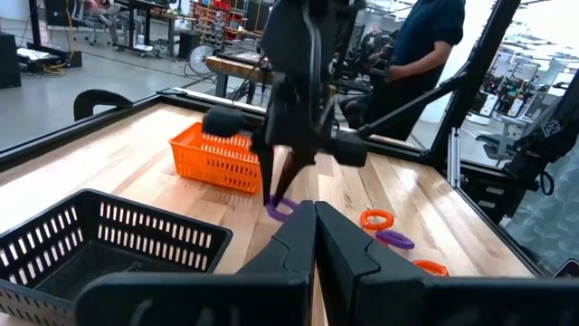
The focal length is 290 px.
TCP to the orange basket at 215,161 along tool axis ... 30.4 cm.
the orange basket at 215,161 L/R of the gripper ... Left.
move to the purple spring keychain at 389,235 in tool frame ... 12.4 cm to the right, 17.2 cm down, 25.0 cm forward.
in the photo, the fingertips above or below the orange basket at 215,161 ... Below.
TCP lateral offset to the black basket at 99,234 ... 20.4 cm to the left.
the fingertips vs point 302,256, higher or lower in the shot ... Higher.
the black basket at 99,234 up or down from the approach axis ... Down.
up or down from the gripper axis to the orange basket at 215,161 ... Down.
